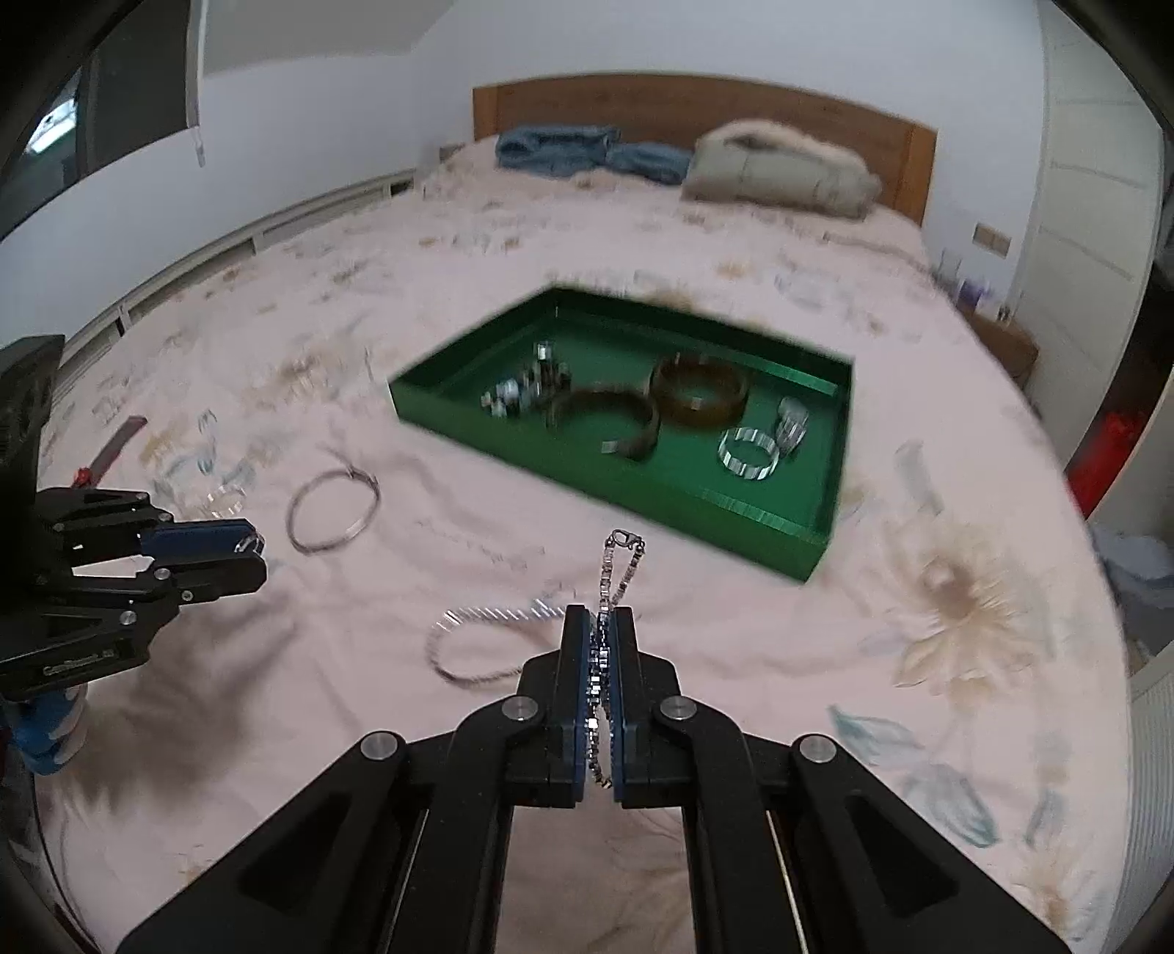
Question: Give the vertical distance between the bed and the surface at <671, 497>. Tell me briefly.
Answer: It's 1.9 centimeters up.

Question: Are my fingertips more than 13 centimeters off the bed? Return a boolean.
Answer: False

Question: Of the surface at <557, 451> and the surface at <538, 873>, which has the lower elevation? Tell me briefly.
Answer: It's the surface at <538, 873>.

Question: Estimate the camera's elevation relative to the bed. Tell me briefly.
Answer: The camera is at 18.2 centimeters.

